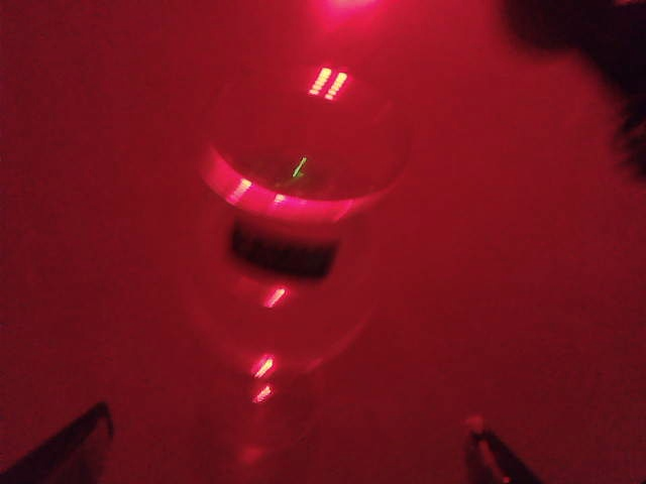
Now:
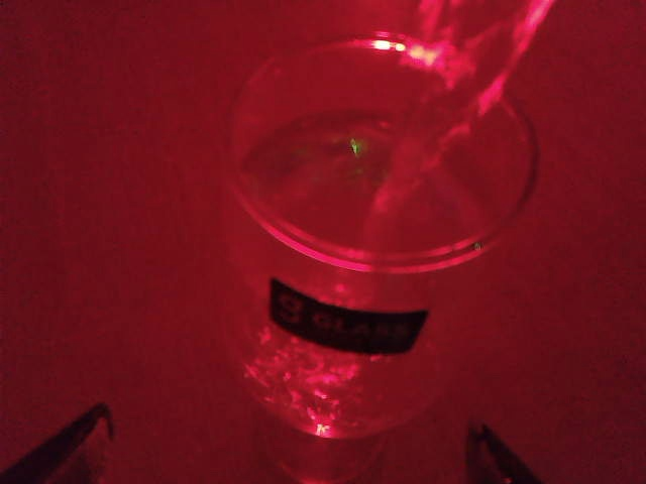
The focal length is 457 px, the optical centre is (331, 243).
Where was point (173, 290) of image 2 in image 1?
[126, 288]
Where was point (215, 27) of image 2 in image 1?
[175, 55]
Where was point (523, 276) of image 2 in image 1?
[440, 284]
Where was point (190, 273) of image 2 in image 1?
[143, 273]
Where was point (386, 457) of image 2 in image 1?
[317, 434]
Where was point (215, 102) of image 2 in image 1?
[173, 122]
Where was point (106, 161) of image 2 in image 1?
[65, 169]
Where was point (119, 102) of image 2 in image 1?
[80, 116]
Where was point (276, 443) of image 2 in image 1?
[218, 423]
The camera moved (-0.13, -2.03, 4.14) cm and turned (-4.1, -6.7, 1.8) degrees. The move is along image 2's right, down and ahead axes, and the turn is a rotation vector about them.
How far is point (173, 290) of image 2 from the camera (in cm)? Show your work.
In image 1: (126, 288)
Lens distortion: small
With the camera's turn undone = (126, 288) rotated by (4.1, 6.7, -1.8) degrees = (189, 259)
Shift in y = 259 − 290 = -31 px
Pixels from centre = 259 − 243 = 16 px
Depth = (focal length × move down − pixels from centre × move ahead) ÷ shift = (457 × (-2.03) − 16 × 4.14) ÷ (-31) = (-927.71 − 66.24) ÷ (-31) = -993.95 ÷ (-31) = 32.1 cm
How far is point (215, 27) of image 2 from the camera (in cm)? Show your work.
In image 1: (175, 55)
Lens distortion: small
With the camera's turn undone = (175, 55) rotated by (4.1, 6.7, -1.8) degrees = (222, 27)
Shift in x = 222 − 215 = 7 px, too small to triangulate
Estimated depth ≈ 47.1 cm
